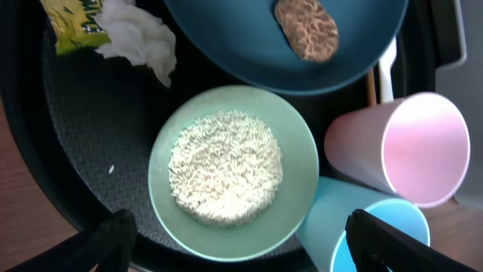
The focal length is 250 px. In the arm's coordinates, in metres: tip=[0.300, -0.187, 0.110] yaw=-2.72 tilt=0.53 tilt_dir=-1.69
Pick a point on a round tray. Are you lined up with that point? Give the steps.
Round tray: at (99, 143)
Where the gripper would land: (204, 179)
Offset right in the image ≈ -0.077 m
Offset up in the image ≈ 0.027 m
Image right, in the arm's axes = (cos(yaw), sin(yaw)) = (cos(-2.72), sin(-2.72)) = (-0.912, -0.409)
Image up, in the arm's axes = (-sin(yaw), cos(yaw)) = (0.409, -0.912)
Move = offset right × image right + offset up × image up = -0.077 × (-0.912, -0.409) + 0.027 × (0.409, -0.912) = (0.081, 0.007) m
New position = tip + move = (0.300, -0.187) + (0.081, 0.007) = (0.381, -0.180) m
Distance to move = √(0.081² + 0.007²) = 0.081 m
Lined up (within 0.02 m)? 0.081 ≥ 0.02, so no
